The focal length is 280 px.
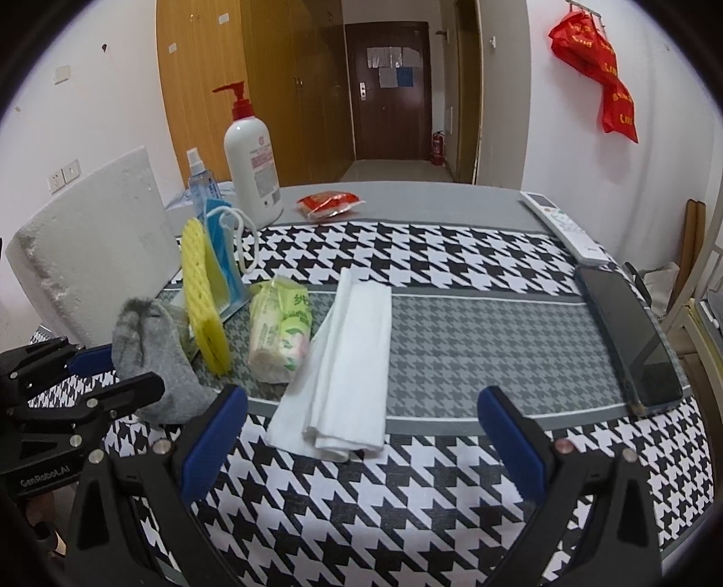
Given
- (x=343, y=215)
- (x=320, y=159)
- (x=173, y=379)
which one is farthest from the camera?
(x=320, y=159)

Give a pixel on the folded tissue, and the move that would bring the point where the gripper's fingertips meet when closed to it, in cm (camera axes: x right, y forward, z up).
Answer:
[348,361], offset (-0.8, 1.7, 0.8)

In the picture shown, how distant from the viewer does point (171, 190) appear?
1.244m

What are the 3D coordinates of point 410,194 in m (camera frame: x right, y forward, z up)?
(0.071, 0.382, 0.167)

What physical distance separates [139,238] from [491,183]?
68.35 inches

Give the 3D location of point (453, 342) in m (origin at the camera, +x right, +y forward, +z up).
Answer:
(0.063, 0.181, -0.024)

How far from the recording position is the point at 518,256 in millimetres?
253

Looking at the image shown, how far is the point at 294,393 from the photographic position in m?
0.157

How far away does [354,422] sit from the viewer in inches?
4.90

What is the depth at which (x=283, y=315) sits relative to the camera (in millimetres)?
171

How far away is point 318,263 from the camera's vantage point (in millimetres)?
263

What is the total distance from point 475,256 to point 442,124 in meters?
3.674

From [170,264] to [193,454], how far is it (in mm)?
286

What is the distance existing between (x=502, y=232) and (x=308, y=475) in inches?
12.30

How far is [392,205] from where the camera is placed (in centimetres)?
35.3

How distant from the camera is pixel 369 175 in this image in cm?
287.2

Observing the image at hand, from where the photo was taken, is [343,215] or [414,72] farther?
[414,72]

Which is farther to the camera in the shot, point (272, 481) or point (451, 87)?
point (451, 87)
